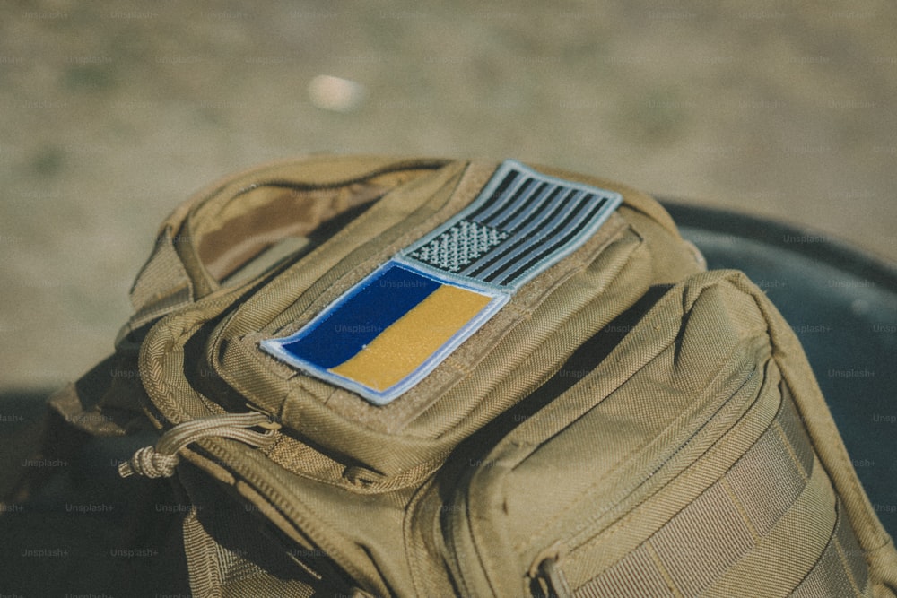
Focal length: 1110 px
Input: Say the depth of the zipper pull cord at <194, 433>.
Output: It's roughly 41.2 centimeters from the lens.
